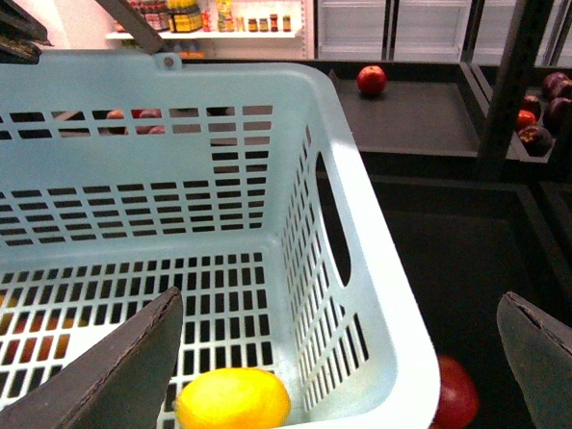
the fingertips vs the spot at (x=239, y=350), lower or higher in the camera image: higher
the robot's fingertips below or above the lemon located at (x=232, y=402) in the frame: above
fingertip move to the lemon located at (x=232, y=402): 2.3 in to the left; 6.6 in down; 3.3 in forward
